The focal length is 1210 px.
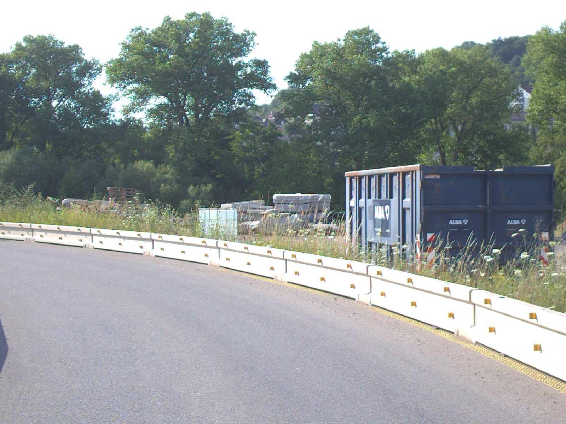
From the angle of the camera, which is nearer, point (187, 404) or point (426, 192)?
point (187, 404)

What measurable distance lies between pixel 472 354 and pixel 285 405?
312 centimetres

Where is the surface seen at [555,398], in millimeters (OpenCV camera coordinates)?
(2018, 1372, 8969)

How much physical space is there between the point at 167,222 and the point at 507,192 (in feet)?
32.9

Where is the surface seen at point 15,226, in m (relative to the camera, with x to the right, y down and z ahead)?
(-7.94, 0.43, 36.12)

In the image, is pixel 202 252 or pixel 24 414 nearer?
pixel 24 414

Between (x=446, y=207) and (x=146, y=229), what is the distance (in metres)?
9.56

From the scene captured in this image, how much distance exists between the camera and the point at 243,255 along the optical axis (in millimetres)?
22915

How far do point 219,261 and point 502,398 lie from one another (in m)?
15.6

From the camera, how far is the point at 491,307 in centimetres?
1176

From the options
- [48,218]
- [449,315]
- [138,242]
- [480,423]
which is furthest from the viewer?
[48,218]

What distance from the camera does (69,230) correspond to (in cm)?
3291

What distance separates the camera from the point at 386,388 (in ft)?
30.7

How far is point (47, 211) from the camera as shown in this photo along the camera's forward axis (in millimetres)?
35891

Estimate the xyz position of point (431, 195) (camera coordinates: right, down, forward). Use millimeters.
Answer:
(2644, -300, 21605)

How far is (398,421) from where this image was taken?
8.06m

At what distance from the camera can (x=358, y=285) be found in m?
16.6

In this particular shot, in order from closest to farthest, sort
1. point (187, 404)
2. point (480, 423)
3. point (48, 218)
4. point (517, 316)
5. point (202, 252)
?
point (480, 423)
point (187, 404)
point (517, 316)
point (202, 252)
point (48, 218)

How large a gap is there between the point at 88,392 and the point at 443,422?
2828 millimetres

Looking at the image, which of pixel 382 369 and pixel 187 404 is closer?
pixel 187 404

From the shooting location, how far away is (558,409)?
851 centimetres

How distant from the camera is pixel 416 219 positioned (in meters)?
22.8

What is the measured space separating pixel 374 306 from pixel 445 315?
8.55 ft
